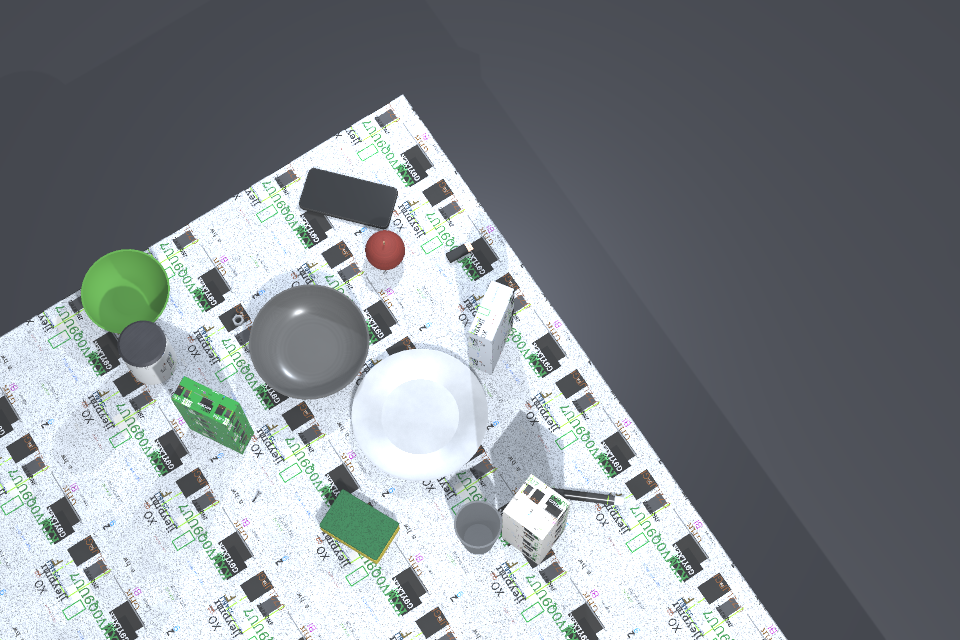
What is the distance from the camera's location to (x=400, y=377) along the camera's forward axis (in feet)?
9.470

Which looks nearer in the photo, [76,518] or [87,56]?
[76,518]

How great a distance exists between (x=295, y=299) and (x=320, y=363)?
0.357 ft

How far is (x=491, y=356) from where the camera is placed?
9.170 ft

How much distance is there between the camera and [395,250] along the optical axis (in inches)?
114.19

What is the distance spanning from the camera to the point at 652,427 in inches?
137.50

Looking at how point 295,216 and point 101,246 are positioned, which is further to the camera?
point 101,246

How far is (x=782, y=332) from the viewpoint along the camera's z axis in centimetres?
354.7

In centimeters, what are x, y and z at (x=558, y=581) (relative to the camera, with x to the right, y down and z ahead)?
(11.9, 39.6, 279.8)

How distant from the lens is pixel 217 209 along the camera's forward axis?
2.979m

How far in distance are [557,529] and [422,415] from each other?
30.6cm

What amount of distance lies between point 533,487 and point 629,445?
281mm

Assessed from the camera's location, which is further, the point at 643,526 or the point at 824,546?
the point at 824,546

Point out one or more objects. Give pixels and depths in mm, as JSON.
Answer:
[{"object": "box", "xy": [213, 415], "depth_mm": 2687}, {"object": "plug", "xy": [459, 252], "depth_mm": 2945}]

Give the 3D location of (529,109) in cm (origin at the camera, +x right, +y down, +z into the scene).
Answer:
(9.9, -42.0, 368.8)

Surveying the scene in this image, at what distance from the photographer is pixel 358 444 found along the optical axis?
2.843m

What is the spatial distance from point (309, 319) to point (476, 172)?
2.717 ft

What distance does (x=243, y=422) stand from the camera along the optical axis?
9.094ft
